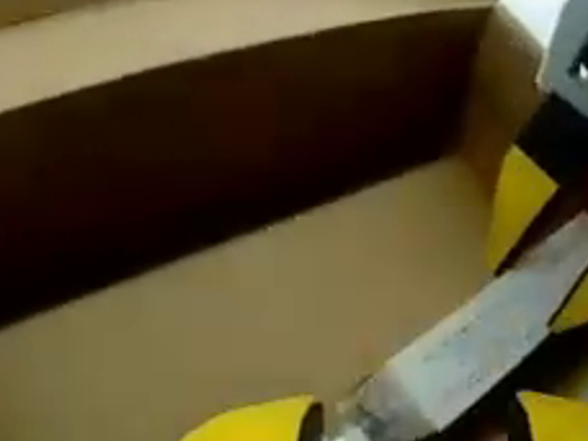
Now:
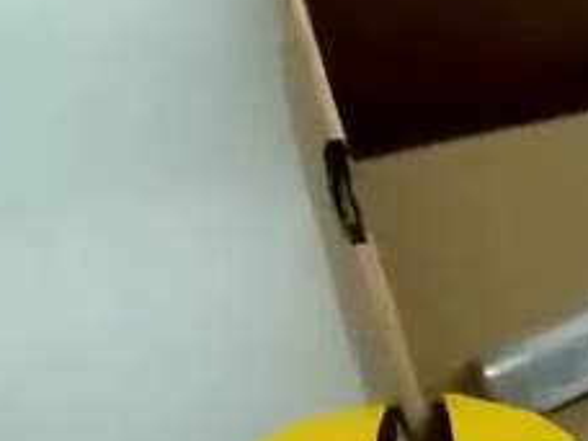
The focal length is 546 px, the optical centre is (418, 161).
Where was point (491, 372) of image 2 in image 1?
out of view
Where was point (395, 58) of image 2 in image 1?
out of view
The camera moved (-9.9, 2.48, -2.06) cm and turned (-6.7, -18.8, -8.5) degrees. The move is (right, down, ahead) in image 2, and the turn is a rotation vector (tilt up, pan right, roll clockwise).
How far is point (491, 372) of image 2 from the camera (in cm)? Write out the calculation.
Same point in image 1: out of view, so can't triangulate
Depth by eye ≈ 17.2 cm
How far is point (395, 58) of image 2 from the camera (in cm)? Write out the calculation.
Same point in image 1: out of view, so can't triangulate
Depth by eye ≈ 20.7 cm
